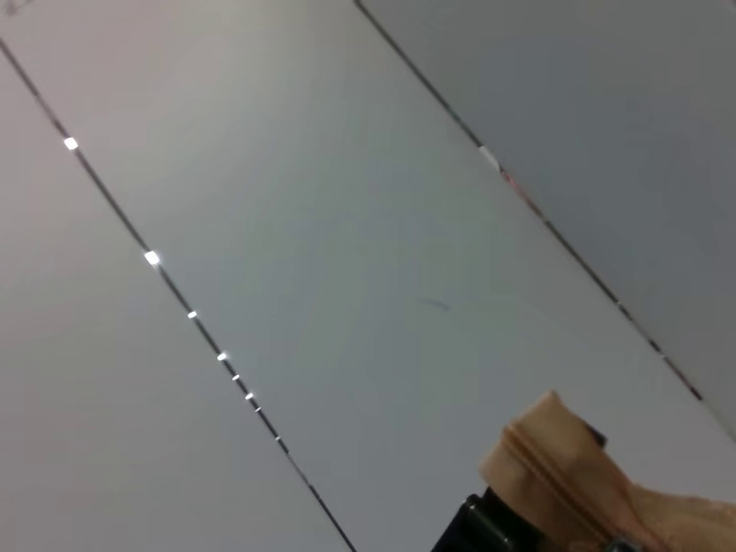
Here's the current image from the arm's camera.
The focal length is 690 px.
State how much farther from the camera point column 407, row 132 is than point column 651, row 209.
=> approximately 146 millimetres
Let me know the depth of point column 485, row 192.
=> approximately 830 millimetres
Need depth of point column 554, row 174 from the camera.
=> approximately 779 millimetres
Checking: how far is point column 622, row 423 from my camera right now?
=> approximately 759 millimetres
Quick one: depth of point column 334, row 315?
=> approximately 788 millimetres
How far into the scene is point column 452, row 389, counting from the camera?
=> approximately 768 millimetres
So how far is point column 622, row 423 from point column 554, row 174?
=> approximately 283 millimetres
